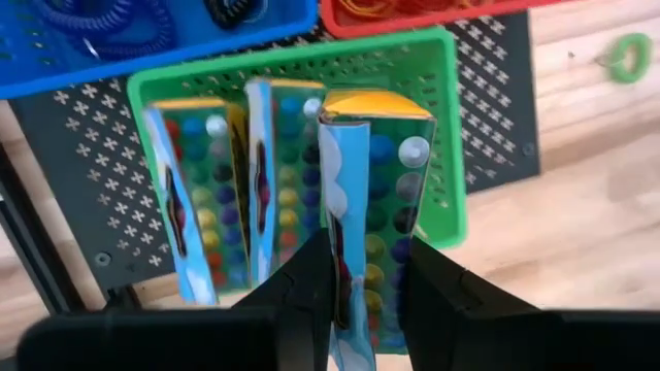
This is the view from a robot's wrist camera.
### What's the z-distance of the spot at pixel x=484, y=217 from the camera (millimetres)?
400

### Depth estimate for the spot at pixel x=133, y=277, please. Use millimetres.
221

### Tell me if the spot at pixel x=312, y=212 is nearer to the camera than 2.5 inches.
Nope

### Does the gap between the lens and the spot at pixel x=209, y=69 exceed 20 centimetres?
Nope

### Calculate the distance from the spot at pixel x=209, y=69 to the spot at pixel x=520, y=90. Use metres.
0.201

